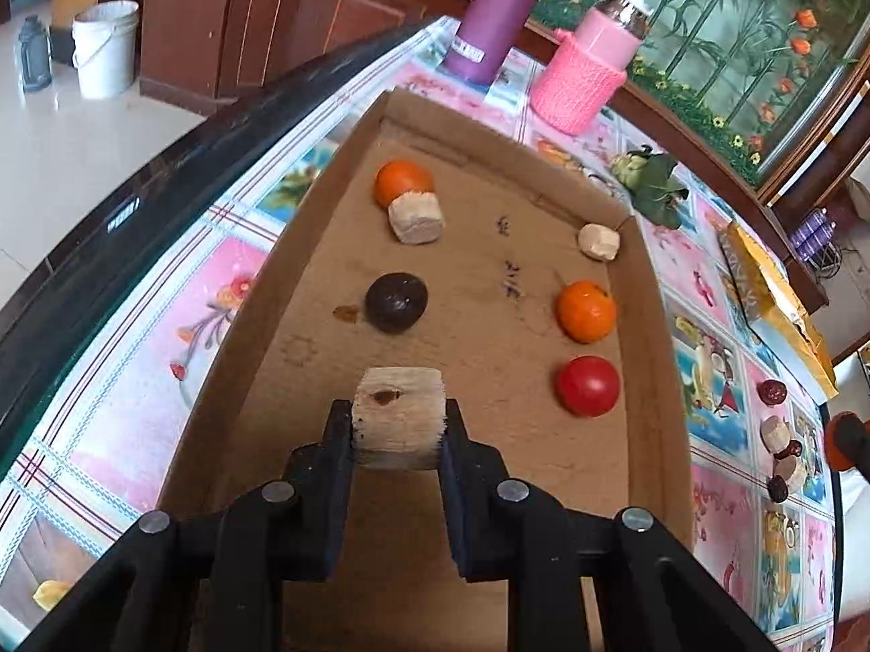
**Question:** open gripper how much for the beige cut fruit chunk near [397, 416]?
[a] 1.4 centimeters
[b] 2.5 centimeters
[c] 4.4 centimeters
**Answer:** [b] 2.5 centimeters

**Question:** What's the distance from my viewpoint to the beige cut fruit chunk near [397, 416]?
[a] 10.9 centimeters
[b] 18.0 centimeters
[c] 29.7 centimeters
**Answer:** [a] 10.9 centimeters

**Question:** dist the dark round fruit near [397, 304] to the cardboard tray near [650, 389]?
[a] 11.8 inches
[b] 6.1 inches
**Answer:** [b] 6.1 inches

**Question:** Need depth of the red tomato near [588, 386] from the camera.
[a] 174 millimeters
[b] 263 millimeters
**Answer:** [a] 174 millimeters

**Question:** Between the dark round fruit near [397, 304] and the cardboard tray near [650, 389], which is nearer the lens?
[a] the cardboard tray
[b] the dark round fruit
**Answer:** [b] the dark round fruit

